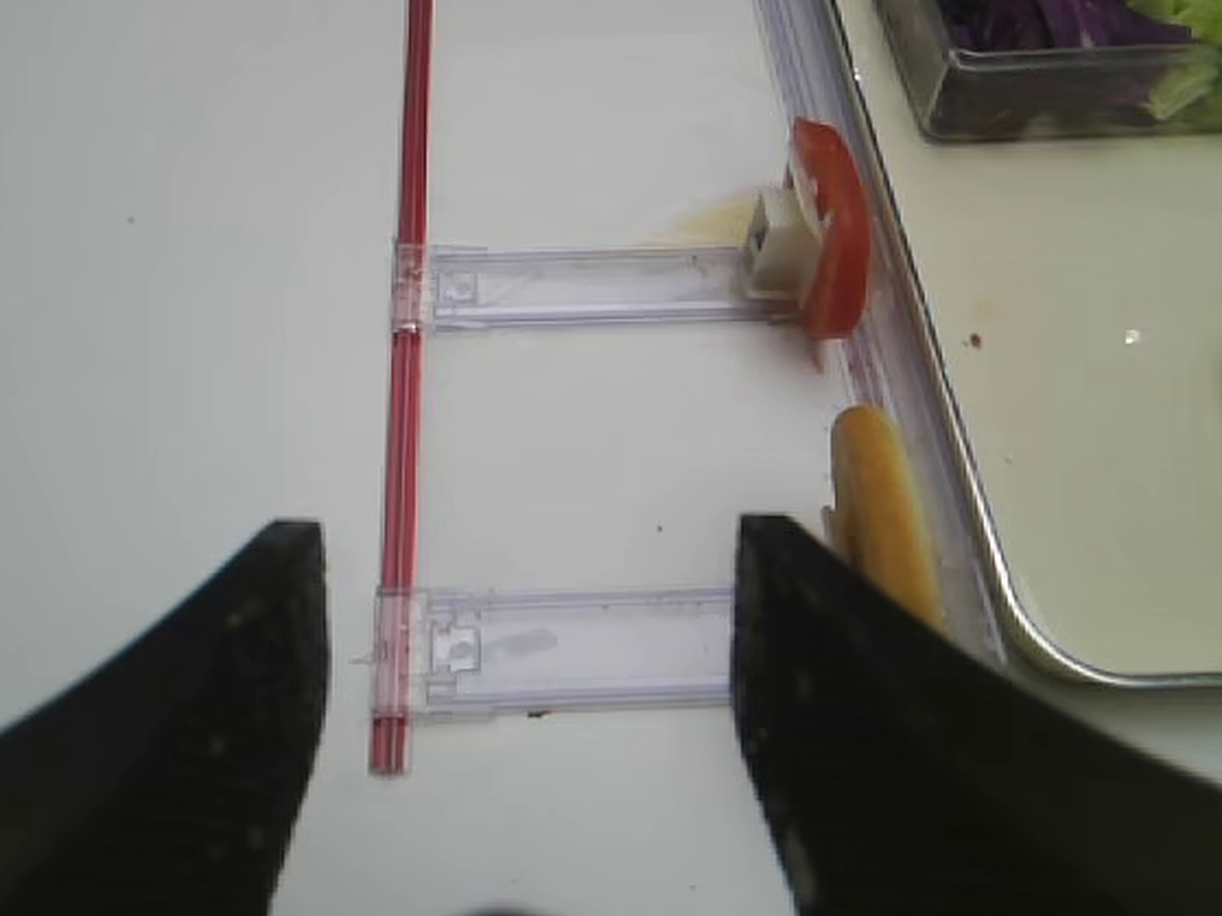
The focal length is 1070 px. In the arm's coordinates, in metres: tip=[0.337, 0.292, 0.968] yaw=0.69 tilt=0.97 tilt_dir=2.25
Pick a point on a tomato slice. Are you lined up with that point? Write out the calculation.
Tomato slice: pixel (829, 254)
Where the gripper would land, going straight down: (510, 879)
Offset right in the image ≈ 0.105 m
Offset up in the image ≈ 0.179 m
Image right, in the arm's axes = (cos(yaw), sin(yaw)) = (cos(0.69), sin(0.69)) = (0.771, 0.637)
Image up, in the arm's axes = (-sin(yaw), cos(yaw)) = (-0.637, 0.771)
Move = offset right · image right + offset up · image up = 0.105 · (0.771, 0.637) + 0.179 · (-0.637, 0.771) = (-0.033, 0.205) m
Goal = tip + move = (0.337, 0.292) + (-0.033, 0.205) = (0.304, 0.497) m
Distance to move = √((-0.033)² + 0.205²) = 0.208 m
Lined up (within 0.02 m)? 0.208 ≥ 0.02, so no
